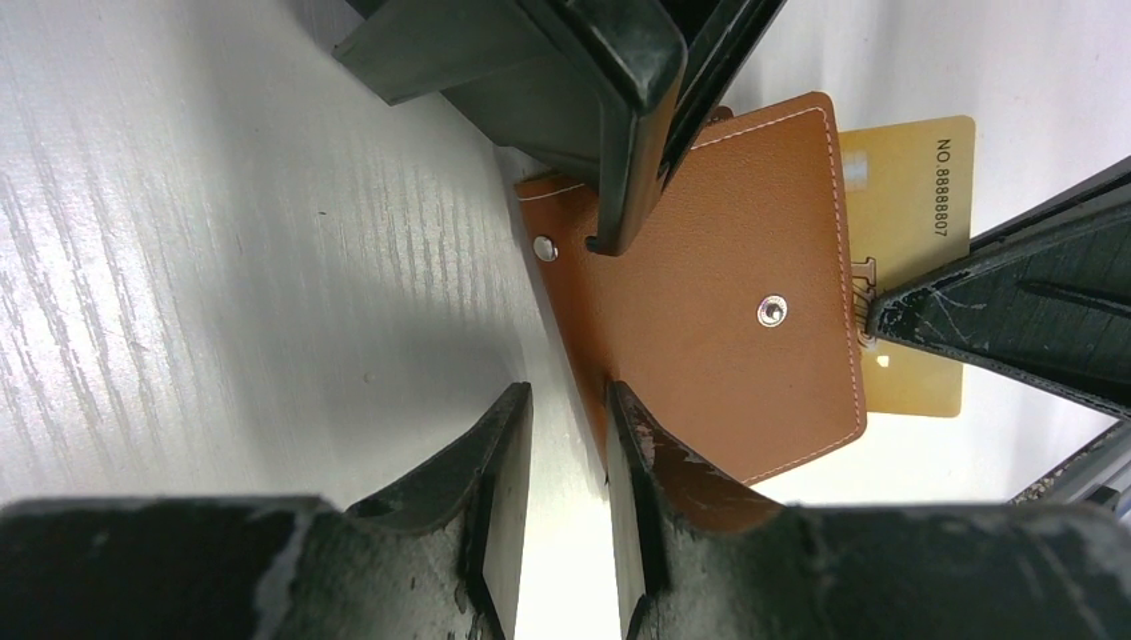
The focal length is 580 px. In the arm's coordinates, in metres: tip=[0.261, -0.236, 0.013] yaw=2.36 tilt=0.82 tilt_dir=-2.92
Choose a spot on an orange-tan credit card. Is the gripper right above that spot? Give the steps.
Orange-tan credit card: pixel (918, 200)
Spot straight below the gripper: (554, 386)
Offset right in the image ≈ 0.081 m
Offset up in the image ≈ 0.049 m
Image right, in the arm's axes = (cos(yaw), sin(yaw)) = (cos(2.36), sin(2.36)) = (-0.710, 0.704)
Image up, in the arm's axes = (-sin(yaw), cos(yaw)) = (-0.704, -0.710)
Move = offset right · image right + offset up · image up = 0.081 · (-0.710, 0.704) + 0.049 · (-0.704, -0.710) = (-0.092, 0.022) m
Target = tip + move = (0.261, -0.236) + (-0.092, 0.022) = (0.169, -0.214) m
Distance to move = √((-0.092)² + 0.022²) = 0.095 m
Lined up (within 0.02 m)? 0.095 ≥ 0.02, so no
